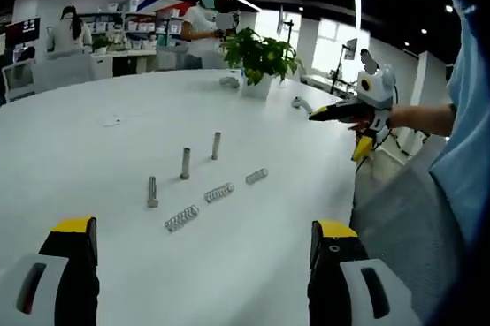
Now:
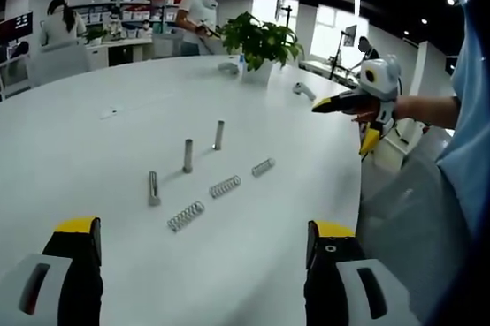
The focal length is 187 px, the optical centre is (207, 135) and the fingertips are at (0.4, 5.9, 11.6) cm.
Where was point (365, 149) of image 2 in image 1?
[358, 156]
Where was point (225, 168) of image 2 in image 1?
[221, 176]
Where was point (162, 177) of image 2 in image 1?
[160, 182]
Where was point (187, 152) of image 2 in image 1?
[185, 160]
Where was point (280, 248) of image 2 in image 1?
[277, 255]
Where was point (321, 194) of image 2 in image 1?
[315, 202]
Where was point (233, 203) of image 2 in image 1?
[228, 208]
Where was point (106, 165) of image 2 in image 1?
[108, 168]
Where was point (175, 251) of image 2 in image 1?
[172, 252]
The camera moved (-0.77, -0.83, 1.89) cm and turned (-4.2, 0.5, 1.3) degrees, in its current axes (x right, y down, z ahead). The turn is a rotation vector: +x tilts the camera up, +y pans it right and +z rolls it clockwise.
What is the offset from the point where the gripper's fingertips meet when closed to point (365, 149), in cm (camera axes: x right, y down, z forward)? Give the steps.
Same point in image 1: (358, 156)
Lens distortion: too large to triangulate
Estimated depth: about 19.6 cm
Right of the camera: about 22.7 cm
Down from the camera: about 2.1 cm
From the fingertips = (right, down, depth) - fingertips = (22.7, 2.1, 19.6) - (0.4, 5.9, 11.6) = (22.3, -3.8, 8.0) cm
Between the fingers? no
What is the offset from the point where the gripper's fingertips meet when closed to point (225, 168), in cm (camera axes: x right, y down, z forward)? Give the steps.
Same point in image 1: (221, 176)
Lens distortion: small
Corrected for the turn = (221, 176) rotated by (4.2, -0.5, -1.3) degrees = (220, 162)
Parallax in y = 162 - 168 = -6 px, too small to triangulate
Estimated depth: about 31.7 cm
Right of the camera = (x - centre x) * depth / focal length = (225 - 207) * 31.7 / 187 = 3.1 cm
Down from the camera = (y - centre y) * depth / focal length = (168 - 135) * 31.7 / 187 = 5.6 cm
From the fingertips = (right, down, depth) - fingertips = (3.1, 5.6, 31.7) - (0.4, 5.9, 11.6) = (2.7, -0.3, 20.1) cm
Between the fingers? no
